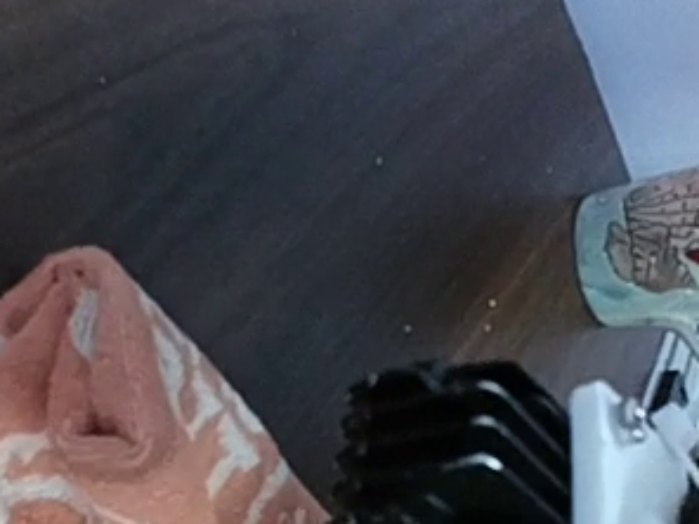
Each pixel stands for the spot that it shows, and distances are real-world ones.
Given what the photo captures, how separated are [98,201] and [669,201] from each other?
0.932ft

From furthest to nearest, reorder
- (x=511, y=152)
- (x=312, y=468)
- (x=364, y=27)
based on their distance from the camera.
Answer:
(x=511, y=152) > (x=364, y=27) > (x=312, y=468)

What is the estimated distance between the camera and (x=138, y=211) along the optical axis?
0.198 meters

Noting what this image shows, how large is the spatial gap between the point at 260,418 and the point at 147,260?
2.21 inches

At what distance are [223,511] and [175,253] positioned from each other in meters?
0.070

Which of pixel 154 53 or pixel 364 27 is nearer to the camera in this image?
pixel 154 53

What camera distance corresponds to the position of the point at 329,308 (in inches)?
9.81

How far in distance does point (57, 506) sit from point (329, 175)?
14.6cm

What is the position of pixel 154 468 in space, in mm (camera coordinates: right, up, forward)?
(-37, -39, 143)

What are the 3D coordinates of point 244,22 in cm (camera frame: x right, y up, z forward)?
(-3.2, 7.5, 23.9)

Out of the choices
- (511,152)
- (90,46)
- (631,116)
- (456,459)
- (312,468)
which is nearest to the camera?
(456,459)

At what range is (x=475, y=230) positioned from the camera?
12.84 inches

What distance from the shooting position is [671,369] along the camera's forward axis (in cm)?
49.6

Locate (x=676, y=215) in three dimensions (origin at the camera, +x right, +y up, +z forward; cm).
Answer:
(15.8, 2.4, 36.4)

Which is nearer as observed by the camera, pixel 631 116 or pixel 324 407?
pixel 324 407

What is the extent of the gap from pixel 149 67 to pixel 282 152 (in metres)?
0.053

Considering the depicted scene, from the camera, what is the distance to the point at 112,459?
0.141 m

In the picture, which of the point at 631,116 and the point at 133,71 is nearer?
the point at 133,71

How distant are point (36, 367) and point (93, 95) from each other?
0.254ft

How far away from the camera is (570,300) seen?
15.32 inches

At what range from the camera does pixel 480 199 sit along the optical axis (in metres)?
0.332

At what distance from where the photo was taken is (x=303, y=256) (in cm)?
24.3

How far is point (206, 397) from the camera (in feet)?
0.551
